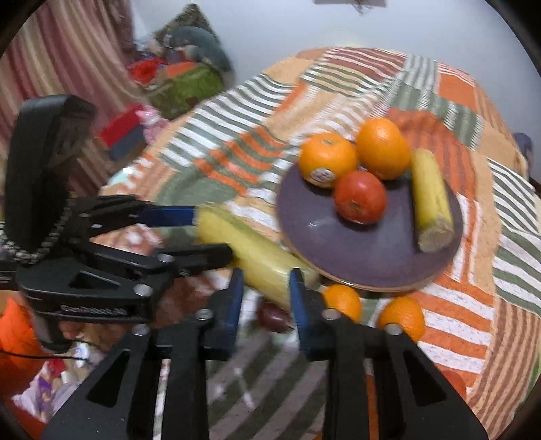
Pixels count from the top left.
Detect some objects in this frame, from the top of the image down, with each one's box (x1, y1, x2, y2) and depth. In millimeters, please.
1. green bag: [147, 64, 224, 120]; 1102 mm
2. red box: [98, 104, 143, 148]; 725 mm
3. pink stuffed toy: [136, 105, 169, 145]; 732 mm
4. orange fruit: [356, 118, 411, 180]; 162 mm
5. orange fruit: [298, 132, 358, 188]; 180 mm
6. purple plate: [276, 165, 463, 292]; 149 mm
7. red tomato: [334, 171, 387, 224]; 149 mm
8. orange fruit: [323, 284, 362, 323]; 118 mm
9. orange fruit: [377, 296, 426, 343]; 97 mm
10. dark red onion: [257, 301, 292, 333]; 133 mm

